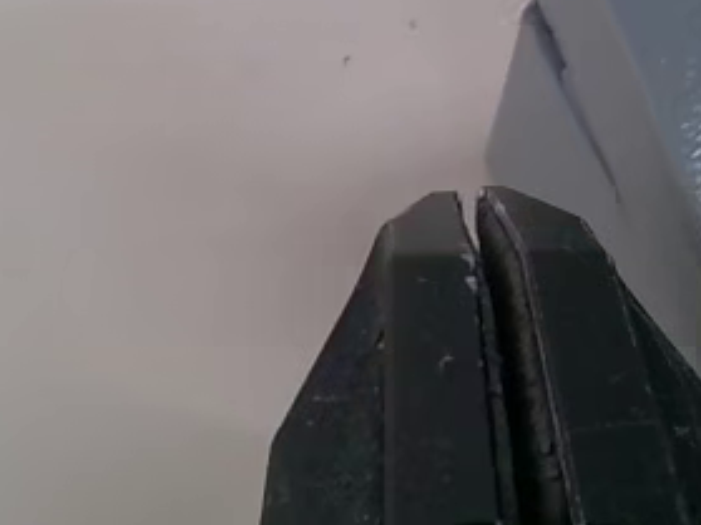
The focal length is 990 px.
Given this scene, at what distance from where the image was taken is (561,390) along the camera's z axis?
66mm

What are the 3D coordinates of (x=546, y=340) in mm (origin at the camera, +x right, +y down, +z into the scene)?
(14, 5, 70)

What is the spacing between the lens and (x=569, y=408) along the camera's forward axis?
0.065 meters

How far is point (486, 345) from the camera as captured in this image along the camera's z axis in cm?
7.3

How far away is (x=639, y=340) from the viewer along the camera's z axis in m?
0.072

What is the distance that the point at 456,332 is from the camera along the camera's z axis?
7.1 centimetres

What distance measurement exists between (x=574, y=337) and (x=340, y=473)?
0.063 ft

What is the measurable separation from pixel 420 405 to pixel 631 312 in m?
0.019

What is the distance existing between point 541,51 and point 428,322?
5.6 centimetres

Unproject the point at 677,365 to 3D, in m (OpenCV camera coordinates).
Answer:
(0.023, 0.007, 0.071)

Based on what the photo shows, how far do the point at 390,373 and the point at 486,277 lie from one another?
0.062 ft

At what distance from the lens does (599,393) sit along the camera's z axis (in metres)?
0.066

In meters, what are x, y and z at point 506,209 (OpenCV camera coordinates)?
(0.014, -0.005, 0.089)

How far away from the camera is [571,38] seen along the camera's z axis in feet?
0.368

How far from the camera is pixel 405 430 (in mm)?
65

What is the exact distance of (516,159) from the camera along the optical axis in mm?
132

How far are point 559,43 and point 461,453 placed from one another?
6.7cm
